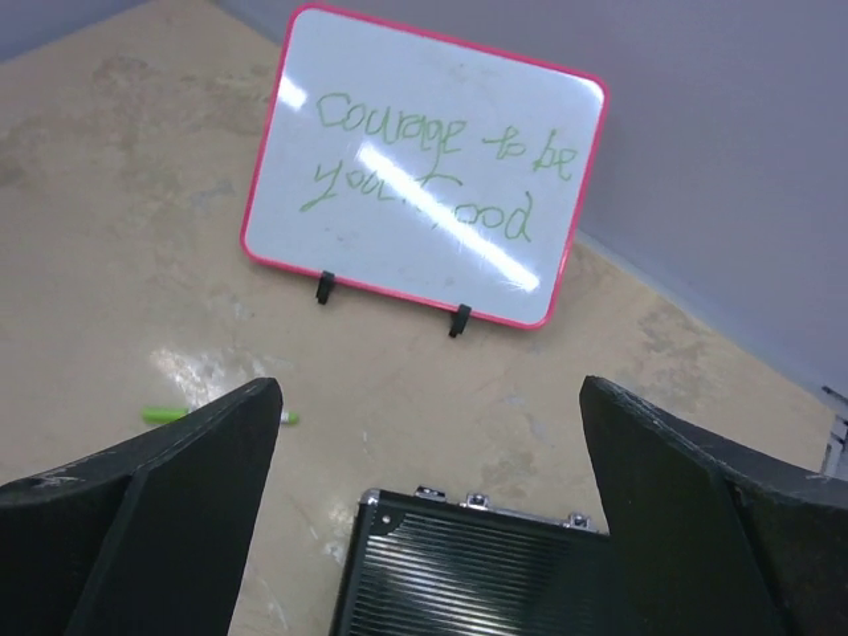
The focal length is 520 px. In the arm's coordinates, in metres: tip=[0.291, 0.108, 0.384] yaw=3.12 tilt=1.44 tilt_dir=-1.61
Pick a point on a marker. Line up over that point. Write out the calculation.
Marker: at (157, 414)
Going straight down, the gripper lands at: (374, 554)
Offset right in the picture ~ -0.210 m
Offset up in the picture ~ 0.124 m
Picture right, in the arm's axes = (cos(yaw), sin(yaw)) = (cos(3.12), sin(3.12)) = (-1.000, 0.022)
Picture up, in the arm's axes = (-sin(yaw), cos(yaw)) = (-0.022, -1.000)
Move = offset right * picture right + offset up * picture up = -0.210 * (-1.000, 0.022) + 0.124 * (-0.022, -1.000) = (0.207, -0.129) m
Target = tip + move = (0.291, 0.108) + (0.207, -0.129) = (0.498, -0.021) m
Distance to move = sqrt(0.207**2 + (-0.129)**2) = 0.244 m
Lined up to begin with (within 0.02 m)? 0.244 >= 0.02, so no
